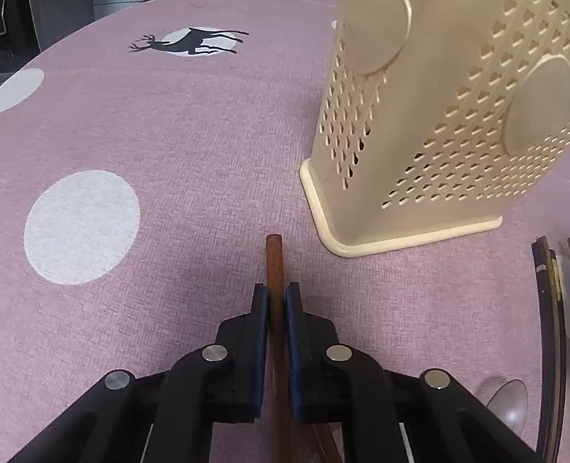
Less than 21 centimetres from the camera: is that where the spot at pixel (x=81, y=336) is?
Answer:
yes
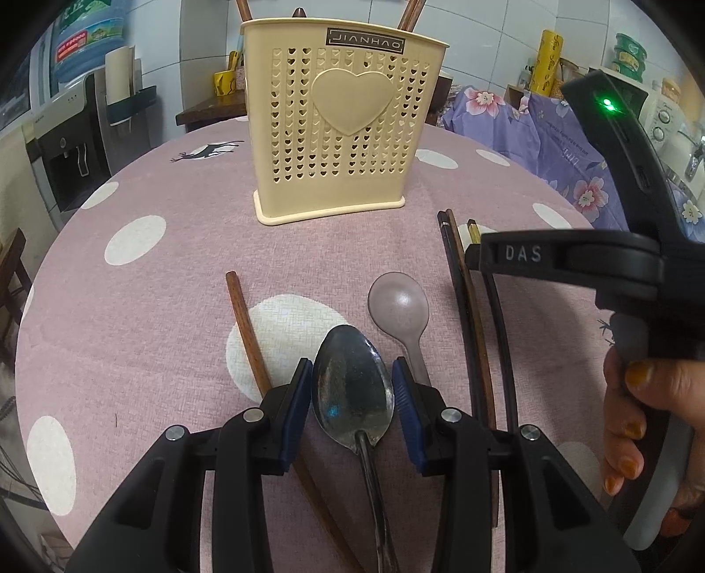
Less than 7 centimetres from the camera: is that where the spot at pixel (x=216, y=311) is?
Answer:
no
